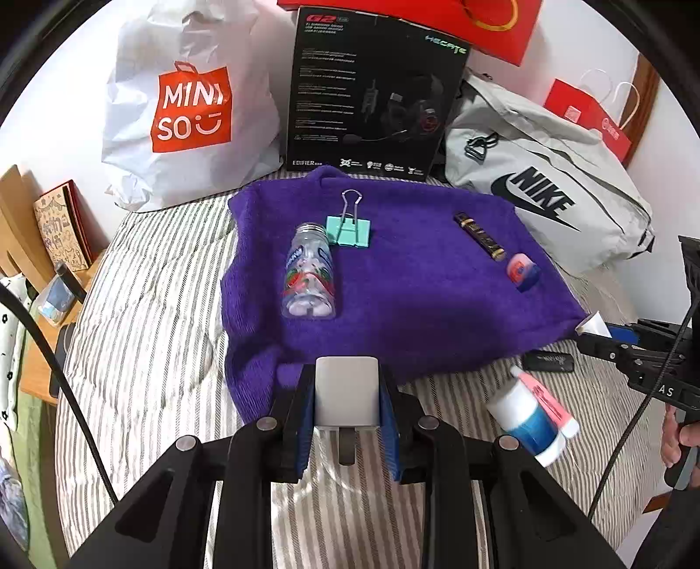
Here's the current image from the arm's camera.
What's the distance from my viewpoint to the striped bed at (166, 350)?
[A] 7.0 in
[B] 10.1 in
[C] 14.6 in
A
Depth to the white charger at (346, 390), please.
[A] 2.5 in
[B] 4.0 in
B
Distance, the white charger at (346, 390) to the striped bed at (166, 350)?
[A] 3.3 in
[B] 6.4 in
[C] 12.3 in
B
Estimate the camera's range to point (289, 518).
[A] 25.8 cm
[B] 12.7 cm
B
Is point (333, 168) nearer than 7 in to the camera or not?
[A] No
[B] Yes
A
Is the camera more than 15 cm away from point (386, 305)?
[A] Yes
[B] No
A
